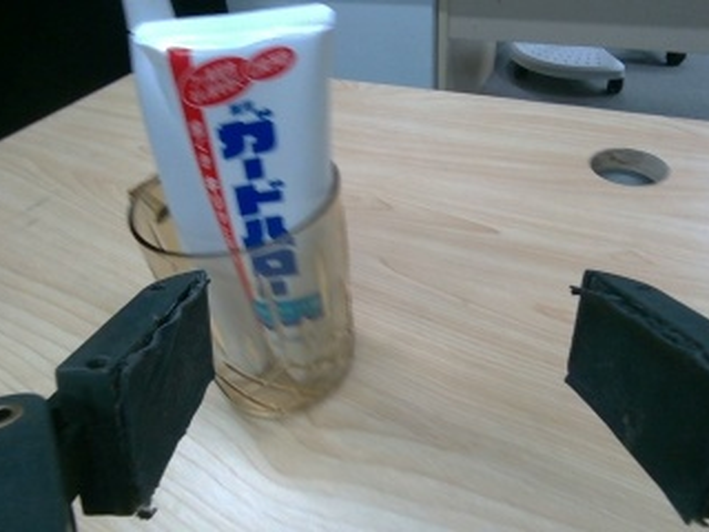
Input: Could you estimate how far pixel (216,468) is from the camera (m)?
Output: 0.20 m
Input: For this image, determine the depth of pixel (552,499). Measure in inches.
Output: 7 in
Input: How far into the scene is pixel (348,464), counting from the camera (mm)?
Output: 199 mm
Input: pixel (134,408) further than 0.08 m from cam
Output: nope
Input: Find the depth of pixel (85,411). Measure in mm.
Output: 62 mm
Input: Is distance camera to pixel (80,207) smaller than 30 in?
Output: yep
